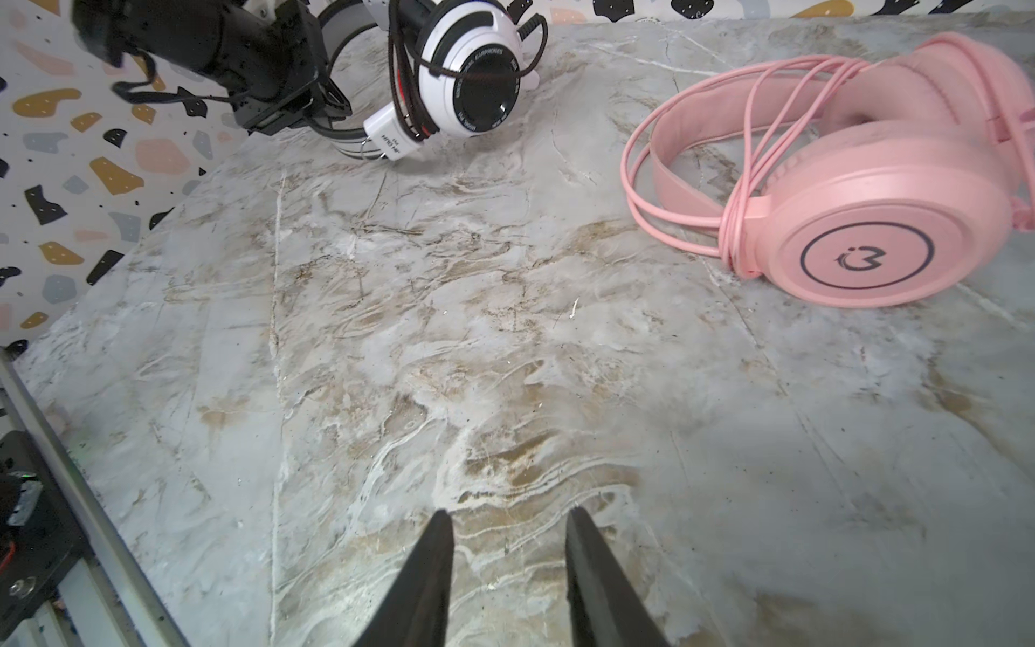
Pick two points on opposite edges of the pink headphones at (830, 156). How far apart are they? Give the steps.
True size ≈ 17.4 cm
Opposite edges: (814, 55), (856, 307)
Apparent size = √((856 - 814)² + (307 - 55)²) = 255 px
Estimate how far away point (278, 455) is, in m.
0.287
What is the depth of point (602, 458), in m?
0.228
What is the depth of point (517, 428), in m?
0.250
